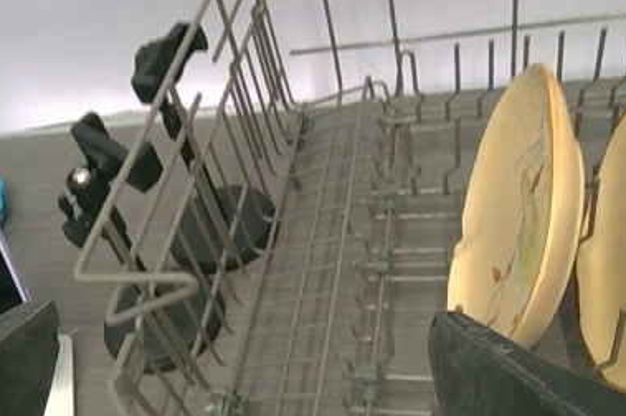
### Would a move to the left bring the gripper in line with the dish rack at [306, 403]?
nope

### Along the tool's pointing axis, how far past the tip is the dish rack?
0.142 m

